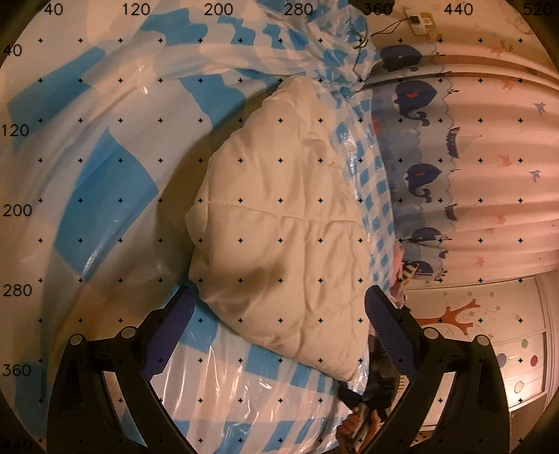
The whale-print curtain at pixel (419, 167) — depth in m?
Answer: 0.926 meters
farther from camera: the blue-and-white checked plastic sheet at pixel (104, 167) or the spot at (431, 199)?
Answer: The spot at (431, 199)
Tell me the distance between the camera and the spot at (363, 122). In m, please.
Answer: 0.654 meters
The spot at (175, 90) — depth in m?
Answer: 0.096 meters
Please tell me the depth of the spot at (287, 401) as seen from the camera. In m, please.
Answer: 0.202 meters
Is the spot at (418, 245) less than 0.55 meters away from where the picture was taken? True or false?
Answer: False
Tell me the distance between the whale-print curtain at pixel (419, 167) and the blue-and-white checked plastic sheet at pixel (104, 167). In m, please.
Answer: 1.226 meters
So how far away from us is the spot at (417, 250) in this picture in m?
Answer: 1.328 meters
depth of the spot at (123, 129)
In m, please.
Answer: 0.071 meters
